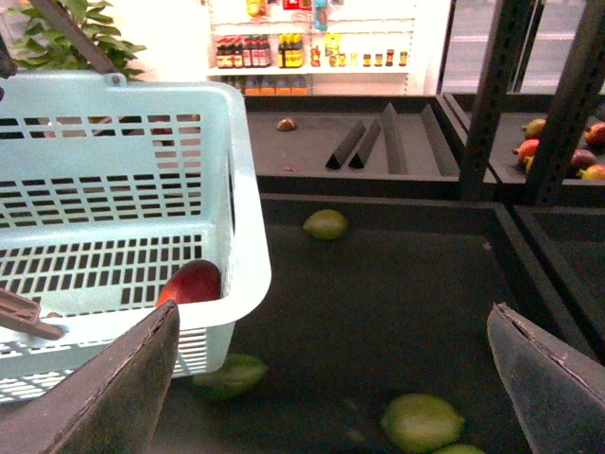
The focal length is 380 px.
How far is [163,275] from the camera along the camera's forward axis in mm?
467

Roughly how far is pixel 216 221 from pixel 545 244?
1.972 ft

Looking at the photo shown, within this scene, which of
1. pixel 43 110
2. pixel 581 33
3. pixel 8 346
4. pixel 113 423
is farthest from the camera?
pixel 581 33

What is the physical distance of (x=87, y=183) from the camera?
0.451 meters

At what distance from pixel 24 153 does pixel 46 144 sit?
28 millimetres

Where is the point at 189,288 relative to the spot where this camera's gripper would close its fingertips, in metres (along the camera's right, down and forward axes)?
(-0.126, 0.036, 0.291)

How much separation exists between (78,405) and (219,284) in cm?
35.7

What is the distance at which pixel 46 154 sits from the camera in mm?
415

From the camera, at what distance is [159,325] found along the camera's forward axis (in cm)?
8.6

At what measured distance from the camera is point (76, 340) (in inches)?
8.13

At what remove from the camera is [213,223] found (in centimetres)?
52.1

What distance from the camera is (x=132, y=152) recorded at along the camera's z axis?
1.424 ft

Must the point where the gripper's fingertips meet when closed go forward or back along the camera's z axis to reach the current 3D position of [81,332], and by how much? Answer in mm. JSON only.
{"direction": "forward", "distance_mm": 109}

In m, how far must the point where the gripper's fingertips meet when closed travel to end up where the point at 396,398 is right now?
0.449

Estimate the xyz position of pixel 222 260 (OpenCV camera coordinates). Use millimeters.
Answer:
(-89, 32, 416)

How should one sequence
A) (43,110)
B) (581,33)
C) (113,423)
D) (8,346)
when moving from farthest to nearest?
(581,33) > (43,110) > (8,346) > (113,423)

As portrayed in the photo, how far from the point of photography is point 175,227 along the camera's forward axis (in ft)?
1.689

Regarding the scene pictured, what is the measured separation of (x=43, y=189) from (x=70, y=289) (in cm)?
12.4

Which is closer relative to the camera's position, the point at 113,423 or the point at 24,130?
the point at 113,423

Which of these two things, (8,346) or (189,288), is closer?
(8,346)

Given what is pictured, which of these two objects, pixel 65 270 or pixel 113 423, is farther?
pixel 65 270

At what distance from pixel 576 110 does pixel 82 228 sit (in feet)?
2.716

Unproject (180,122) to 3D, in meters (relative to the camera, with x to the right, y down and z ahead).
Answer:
(-0.137, -0.122, 0.420)

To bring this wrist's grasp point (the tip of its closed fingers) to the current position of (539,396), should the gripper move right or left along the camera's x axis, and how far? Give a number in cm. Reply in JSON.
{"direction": "right", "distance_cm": 4.3}

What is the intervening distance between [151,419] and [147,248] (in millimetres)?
439

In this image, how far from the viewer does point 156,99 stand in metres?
0.400

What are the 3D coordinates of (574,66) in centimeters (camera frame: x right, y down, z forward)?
(45.9, -27.9, 63.1)
